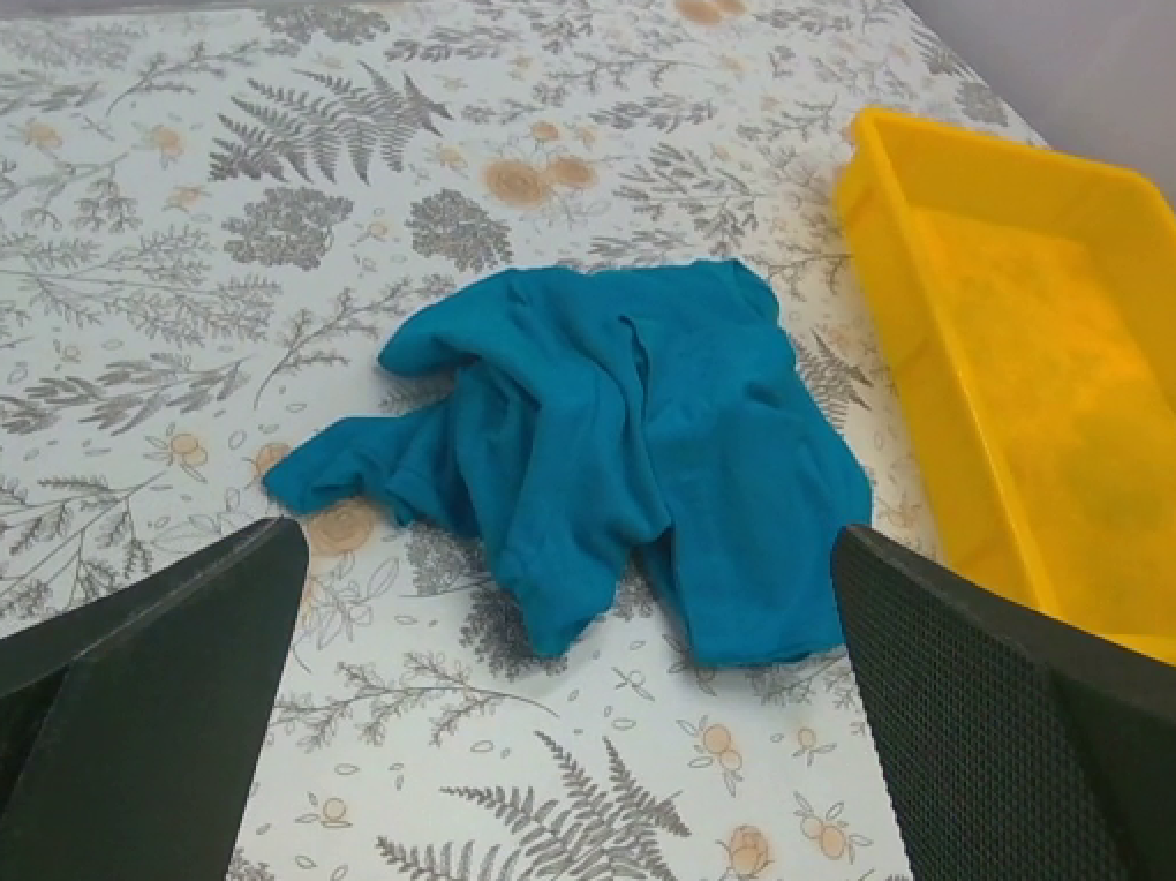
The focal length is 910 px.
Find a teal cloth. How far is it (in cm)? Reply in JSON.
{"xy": [626, 411], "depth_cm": 37.8}
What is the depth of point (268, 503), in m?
0.38
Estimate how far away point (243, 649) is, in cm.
12.4
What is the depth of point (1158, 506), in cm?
53.9
